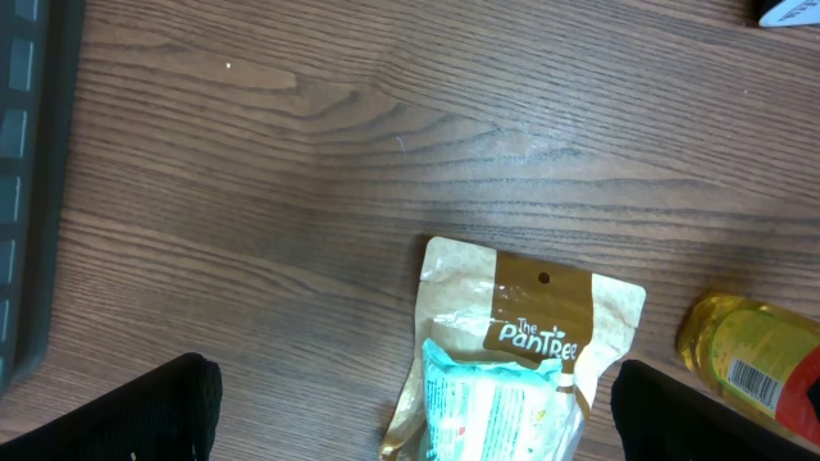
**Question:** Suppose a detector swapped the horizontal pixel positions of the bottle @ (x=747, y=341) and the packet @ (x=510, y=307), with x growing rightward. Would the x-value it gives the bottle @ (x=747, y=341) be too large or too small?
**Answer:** Too small.

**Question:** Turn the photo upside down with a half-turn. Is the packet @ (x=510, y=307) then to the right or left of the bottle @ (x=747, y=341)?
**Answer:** Right.

